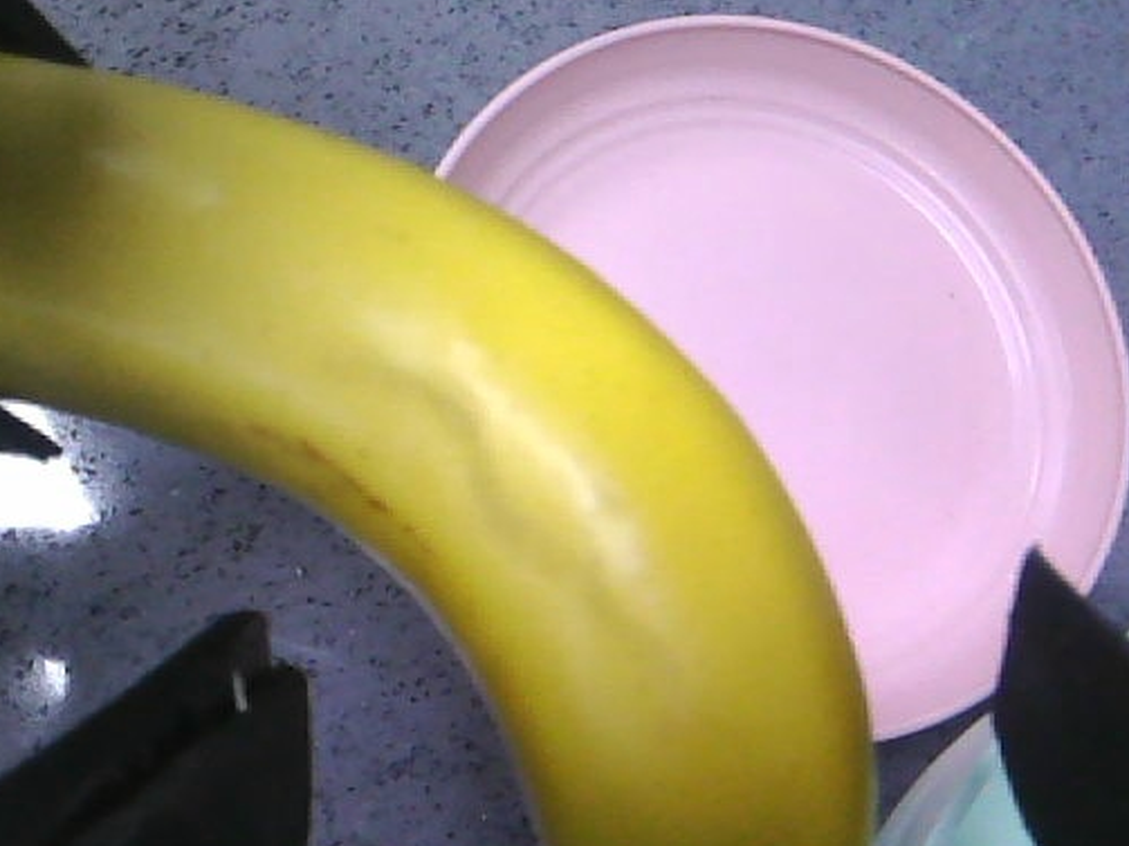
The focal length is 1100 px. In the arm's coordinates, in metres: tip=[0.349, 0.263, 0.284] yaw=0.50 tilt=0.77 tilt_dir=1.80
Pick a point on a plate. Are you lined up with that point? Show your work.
Plate: at (838, 238)
Where the gripper would land, going straight down: (652, 685)
Gap right in the image: about 0.098 m
Gap up in the image: about 0.144 m
Image right, in the arm's axes = (cos(yaw), sin(yaw)) = (cos(0.50), sin(0.50)) = (0.878, 0.479)
Image up, in the arm's axes = (-sin(yaw), cos(yaw)) = (-0.479, 0.878)
Move = gap right * image right + gap up * image up = 0.098 * (0.878, 0.479) + 0.144 * (-0.479, 0.878) = (0.017, 0.173) m
New position = tip + move = (0.349, 0.263) + (0.017, 0.173) = (0.366, 0.436) m
Length of the move = sqrt(0.017^2 + 0.173^2) = 0.174 m
Lined up (within 0.02 m)? 0.174 >= 0.02, so no
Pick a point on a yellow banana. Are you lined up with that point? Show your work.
Yellow banana: at (205, 272)
Where the gripper would land, going straight down: (652, 685)
Gap right in the image: about -0.047 m
Gap up in the image: about 0.037 m
Image right, in the arm's axes = (cos(yaw), sin(yaw)) = (cos(0.50), sin(0.50)) = (0.878, 0.479)
Image up, in the arm's axes = (-sin(yaw), cos(yaw)) = (-0.479, 0.878)
Move = gap right * image right + gap up * image up = -0.047 * (0.878, 0.479) + 0.037 * (-0.479, 0.878) = (-0.059, 0.010) m
New position = tip + move = (0.349, 0.263) + (-0.059, 0.010) = (0.290, 0.273) m
Length of the move = sqrt((-0.059)^2 + 0.010^2) = 0.060 m
Lined up (within 0.02 m)? 0.060 >= 0.02, so no
